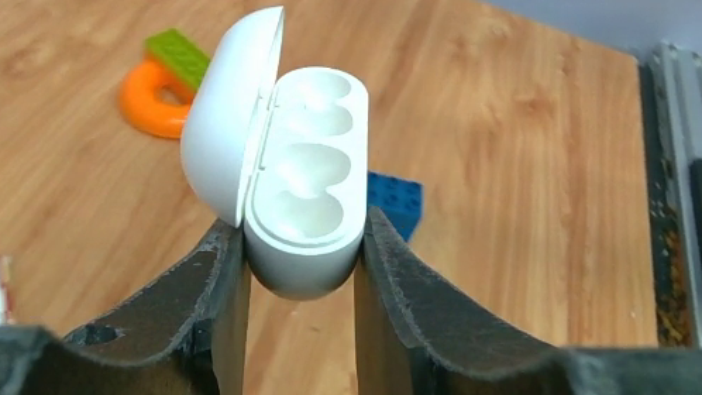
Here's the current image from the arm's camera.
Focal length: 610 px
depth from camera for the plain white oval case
12.6cm.
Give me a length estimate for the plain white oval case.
6.1cm.
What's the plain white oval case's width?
3.8cm.
